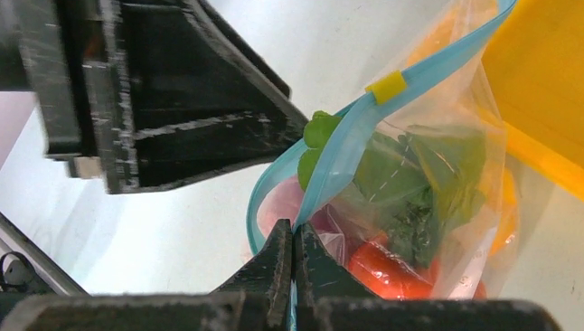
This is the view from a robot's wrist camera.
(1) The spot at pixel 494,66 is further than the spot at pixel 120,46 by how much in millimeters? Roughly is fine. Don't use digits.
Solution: Two hundred sixteen millimetres.
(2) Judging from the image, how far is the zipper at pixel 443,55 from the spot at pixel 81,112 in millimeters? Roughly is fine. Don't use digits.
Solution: One hundred forty-one millimetres.
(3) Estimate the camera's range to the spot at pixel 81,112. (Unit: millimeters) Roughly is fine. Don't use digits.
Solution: One hundred twenty-seven millimetres.
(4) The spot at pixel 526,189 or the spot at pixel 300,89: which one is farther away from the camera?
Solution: The spot at pixel 300,89.
